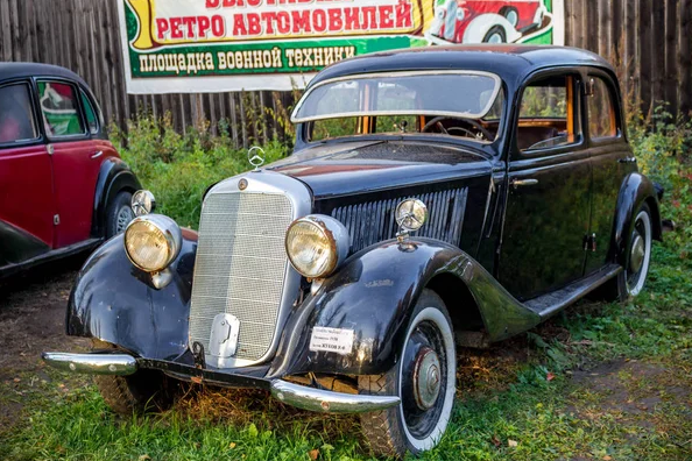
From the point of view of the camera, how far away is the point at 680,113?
8388mm

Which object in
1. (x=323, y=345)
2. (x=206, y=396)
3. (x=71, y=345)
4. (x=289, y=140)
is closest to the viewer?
(x=323, y=345)

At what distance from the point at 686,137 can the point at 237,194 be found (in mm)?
6217

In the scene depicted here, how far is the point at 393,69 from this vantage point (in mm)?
4547

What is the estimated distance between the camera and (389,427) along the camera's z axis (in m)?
3.11

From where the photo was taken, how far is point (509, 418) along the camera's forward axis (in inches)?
145

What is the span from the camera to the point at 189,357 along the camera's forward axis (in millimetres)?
3343

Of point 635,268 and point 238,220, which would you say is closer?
point 238,220

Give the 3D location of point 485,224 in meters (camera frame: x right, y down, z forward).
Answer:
(0.72, -0.03, 4.18)

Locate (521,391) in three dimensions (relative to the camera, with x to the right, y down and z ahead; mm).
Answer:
(872, 803, 4036)

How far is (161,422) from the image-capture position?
12.0ft

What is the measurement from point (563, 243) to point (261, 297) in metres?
2.24

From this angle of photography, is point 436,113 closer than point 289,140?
Yes

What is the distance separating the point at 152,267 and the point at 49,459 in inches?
35.3

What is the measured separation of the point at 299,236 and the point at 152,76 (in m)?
8.17

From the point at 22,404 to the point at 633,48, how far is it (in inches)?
275

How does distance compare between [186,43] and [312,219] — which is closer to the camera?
[312,219]

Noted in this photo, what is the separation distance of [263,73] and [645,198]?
220 inches

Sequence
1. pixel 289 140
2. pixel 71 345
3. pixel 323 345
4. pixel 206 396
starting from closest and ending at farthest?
pixel 323 345 → pixel 206 396 → pixel 71 345 → pixel 289 140

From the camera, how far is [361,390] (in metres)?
3.12

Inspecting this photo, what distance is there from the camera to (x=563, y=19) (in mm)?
8597

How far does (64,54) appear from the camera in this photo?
11.4 metres

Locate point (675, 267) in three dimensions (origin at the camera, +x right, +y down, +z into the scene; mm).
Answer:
(2519, 281, 6215)
